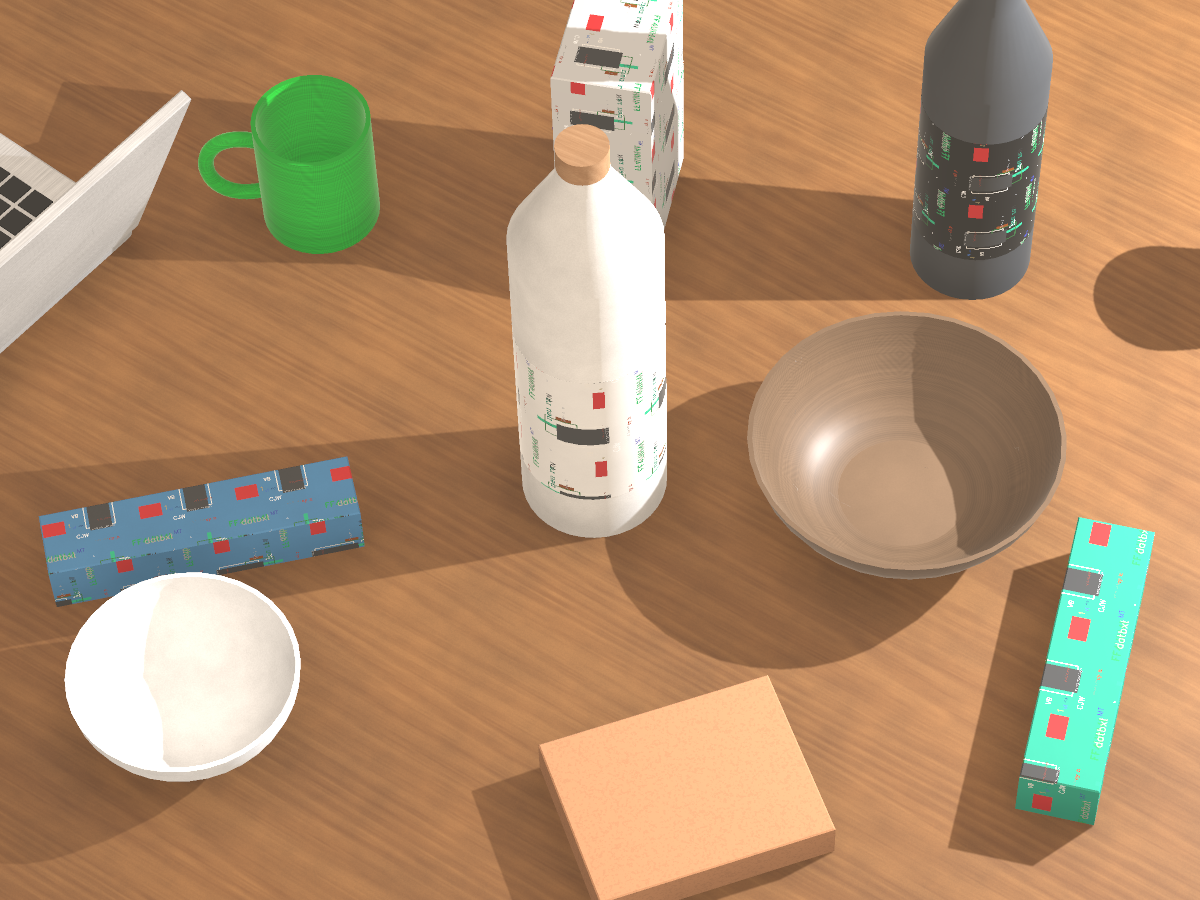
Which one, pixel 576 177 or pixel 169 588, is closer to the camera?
pixel 576 177

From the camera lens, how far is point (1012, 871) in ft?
6.916

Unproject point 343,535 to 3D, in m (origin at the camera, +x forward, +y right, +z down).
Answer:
(2.231, -0.153, 0.051)

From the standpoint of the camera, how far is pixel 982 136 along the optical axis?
7.275 feet

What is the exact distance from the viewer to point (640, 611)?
221.5 cm

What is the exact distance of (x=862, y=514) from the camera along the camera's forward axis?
7.372ft

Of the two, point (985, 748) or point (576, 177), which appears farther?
point (985, 748)

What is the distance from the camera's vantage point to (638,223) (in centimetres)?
205.7

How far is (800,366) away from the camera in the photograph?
7.405 ft

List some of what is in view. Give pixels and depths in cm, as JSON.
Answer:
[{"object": "box", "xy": [1085, 671], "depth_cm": 214.0}, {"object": "mug", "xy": [307, 164], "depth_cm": 230.8}]

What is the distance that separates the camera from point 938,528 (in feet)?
7.349

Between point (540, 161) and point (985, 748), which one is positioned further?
point (540, 161)

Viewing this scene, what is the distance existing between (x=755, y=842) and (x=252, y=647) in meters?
0.322

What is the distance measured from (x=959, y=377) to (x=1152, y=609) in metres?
0.187

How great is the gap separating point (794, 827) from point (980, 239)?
413mm

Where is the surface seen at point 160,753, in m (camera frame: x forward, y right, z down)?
(2.159, -0.253, 0.175)

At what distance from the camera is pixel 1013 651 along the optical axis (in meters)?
2.193

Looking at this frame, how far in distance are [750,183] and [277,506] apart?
15.66 inches
